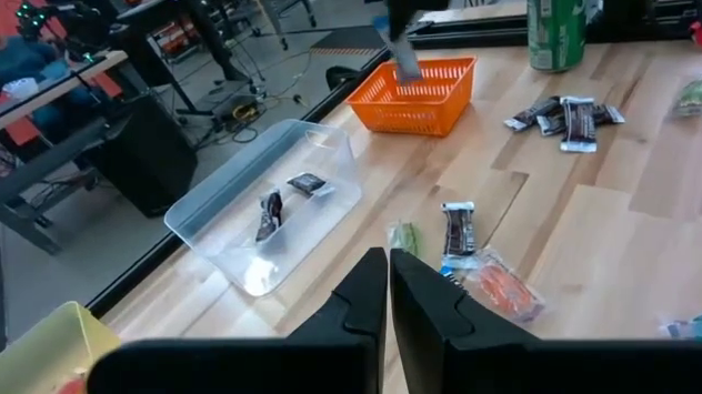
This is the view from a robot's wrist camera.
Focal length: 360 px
Q1. camera to point <231, 123> distance pls
I need it in meters.
A1. Approximately 3.10m

Q2. camera to point <141, 138> distance pls
I need it in meters.
A2. Approximately 2.25m

Q3. camera to point <306, 84> distance pls
I need it in meters.
A3. Approximately 3.20m

